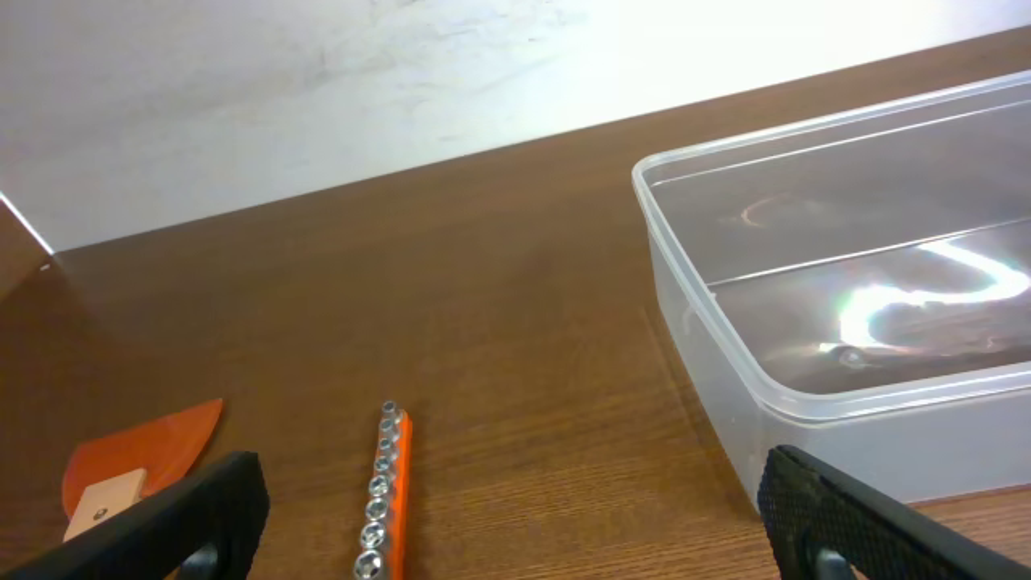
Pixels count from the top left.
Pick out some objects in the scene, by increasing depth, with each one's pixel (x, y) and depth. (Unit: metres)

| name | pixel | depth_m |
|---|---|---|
| clear plastic container | [851, 289] | 0.325 |
| orange spatula | [168, 447] | 0.341 |

